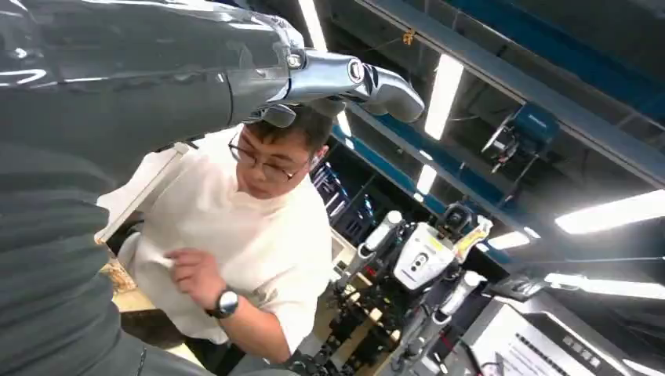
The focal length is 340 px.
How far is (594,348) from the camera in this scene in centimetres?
599.0

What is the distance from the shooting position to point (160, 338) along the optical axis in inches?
20.96

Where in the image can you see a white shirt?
(259,227)

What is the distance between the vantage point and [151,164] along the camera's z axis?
0.653m

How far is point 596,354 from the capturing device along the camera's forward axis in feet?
19.540
